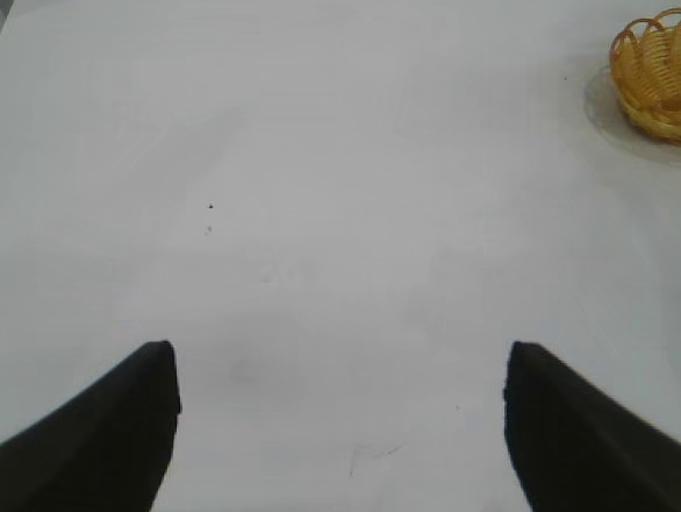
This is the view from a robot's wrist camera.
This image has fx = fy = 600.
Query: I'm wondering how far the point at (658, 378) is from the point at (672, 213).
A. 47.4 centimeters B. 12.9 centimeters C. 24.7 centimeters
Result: B
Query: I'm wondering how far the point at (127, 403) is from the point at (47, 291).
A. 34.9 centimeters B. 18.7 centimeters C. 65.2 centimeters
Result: A
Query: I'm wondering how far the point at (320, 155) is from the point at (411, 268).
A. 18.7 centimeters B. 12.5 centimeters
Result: B
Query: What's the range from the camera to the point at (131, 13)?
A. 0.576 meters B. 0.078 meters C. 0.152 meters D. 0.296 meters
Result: A
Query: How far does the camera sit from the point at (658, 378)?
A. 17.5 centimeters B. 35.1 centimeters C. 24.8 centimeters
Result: B
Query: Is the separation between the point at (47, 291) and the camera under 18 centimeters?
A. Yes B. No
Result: B
